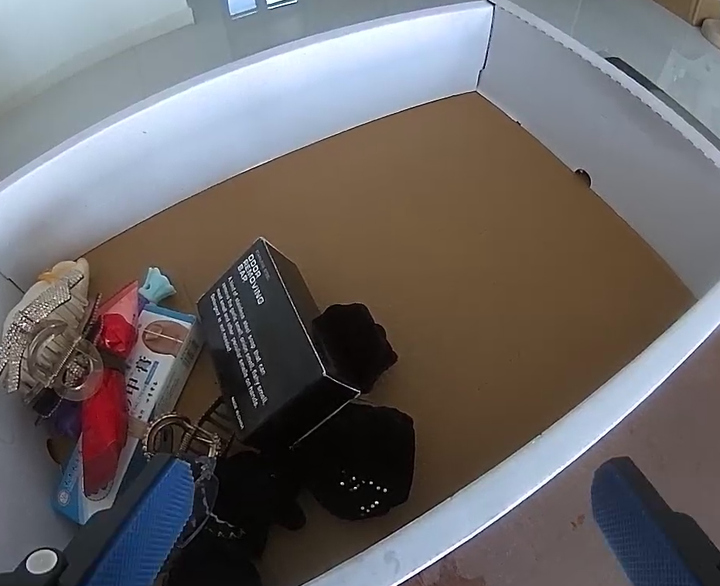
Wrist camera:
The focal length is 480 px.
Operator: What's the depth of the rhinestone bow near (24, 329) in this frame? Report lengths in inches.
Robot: ~8.2in
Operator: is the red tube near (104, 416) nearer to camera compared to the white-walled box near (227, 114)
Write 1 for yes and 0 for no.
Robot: 1
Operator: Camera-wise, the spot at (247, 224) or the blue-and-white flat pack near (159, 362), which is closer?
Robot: the blue-and-white flat pack near (159, 362)
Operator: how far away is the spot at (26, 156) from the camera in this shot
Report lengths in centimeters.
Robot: ~124.0cm
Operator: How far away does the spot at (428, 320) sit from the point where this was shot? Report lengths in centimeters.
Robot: ~29.1cm
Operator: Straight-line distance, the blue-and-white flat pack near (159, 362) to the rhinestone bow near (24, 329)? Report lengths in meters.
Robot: ~0.083m
